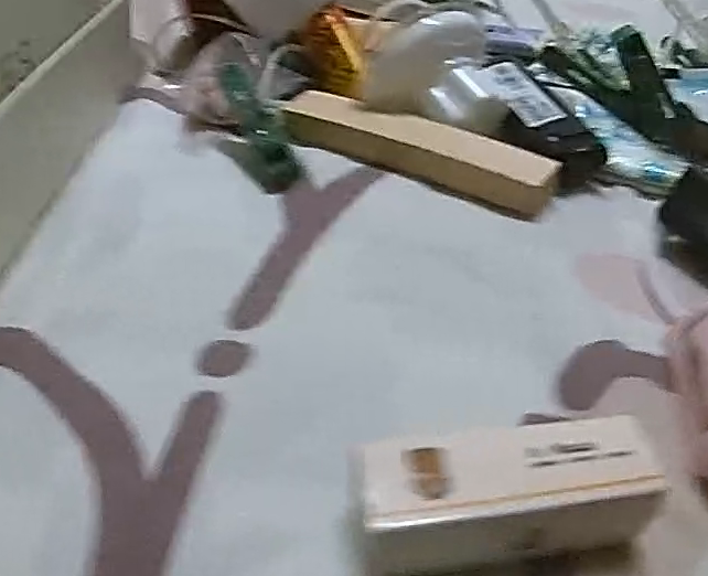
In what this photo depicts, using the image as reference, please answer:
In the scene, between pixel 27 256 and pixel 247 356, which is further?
pixel 27 256

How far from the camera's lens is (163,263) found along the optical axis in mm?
187

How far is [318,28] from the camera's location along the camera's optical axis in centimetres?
25.5

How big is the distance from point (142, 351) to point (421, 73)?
0.429ft

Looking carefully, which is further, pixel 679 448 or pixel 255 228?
pixel 255 228

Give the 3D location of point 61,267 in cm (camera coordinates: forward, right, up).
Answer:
(18.6, -8.5, 0.9)

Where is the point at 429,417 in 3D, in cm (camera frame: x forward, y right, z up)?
(14.5, 1.6, -2.8)

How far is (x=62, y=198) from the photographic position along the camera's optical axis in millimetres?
216

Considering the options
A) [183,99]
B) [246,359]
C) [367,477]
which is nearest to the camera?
[367,477]

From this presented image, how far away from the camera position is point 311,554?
0.12 meters

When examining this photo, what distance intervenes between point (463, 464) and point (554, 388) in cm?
4.7

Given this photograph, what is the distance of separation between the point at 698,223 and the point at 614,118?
0.07 m

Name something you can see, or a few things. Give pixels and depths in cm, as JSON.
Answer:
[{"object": "small cream rectangular carton", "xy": [505, 496], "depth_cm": 10.8}]

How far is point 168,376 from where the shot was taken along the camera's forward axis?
0.507 feet

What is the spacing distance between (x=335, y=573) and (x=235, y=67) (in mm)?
179

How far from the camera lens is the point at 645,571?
0.12 m

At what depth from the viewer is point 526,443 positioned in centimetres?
11.8

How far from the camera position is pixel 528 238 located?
195 millimetres
